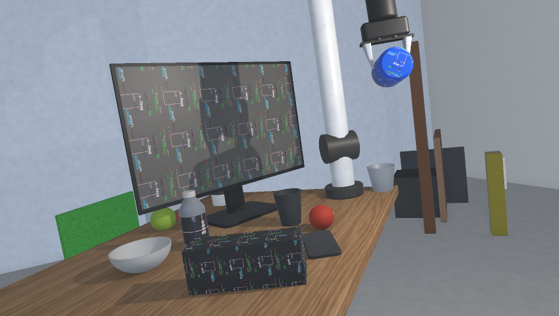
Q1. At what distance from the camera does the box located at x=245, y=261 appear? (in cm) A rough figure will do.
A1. 63

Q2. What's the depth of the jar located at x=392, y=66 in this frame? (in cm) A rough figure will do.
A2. 75

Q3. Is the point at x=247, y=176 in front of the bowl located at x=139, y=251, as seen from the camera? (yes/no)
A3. no

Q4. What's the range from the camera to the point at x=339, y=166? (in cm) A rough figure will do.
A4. 116

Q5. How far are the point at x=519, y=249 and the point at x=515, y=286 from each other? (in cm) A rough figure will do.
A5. 48

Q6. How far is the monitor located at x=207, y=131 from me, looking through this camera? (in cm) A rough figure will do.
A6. 106

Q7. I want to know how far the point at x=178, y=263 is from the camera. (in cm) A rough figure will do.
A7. 81

